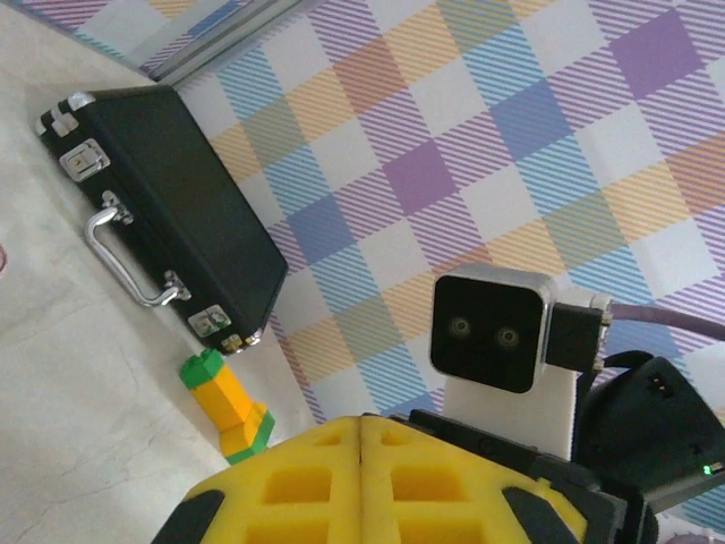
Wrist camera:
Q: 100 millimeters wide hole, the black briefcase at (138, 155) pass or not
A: No.
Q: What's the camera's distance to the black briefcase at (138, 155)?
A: Around 428 millimeters.
